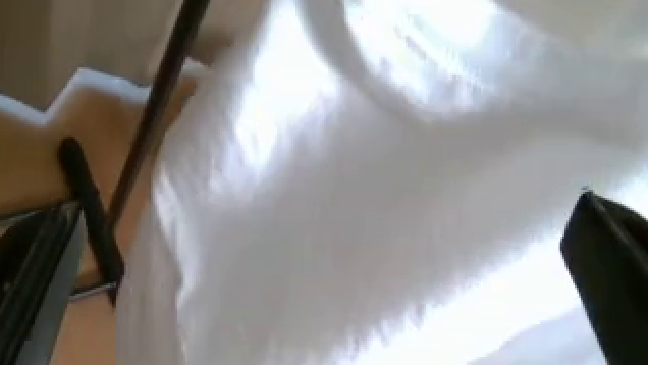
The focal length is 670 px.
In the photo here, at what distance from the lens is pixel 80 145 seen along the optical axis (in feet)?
3.932

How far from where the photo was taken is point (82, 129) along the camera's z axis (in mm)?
1223

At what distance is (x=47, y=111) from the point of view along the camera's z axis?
1210 millimetres

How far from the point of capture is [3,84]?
1.094 metres

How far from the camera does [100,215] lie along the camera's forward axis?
1142 millimetres
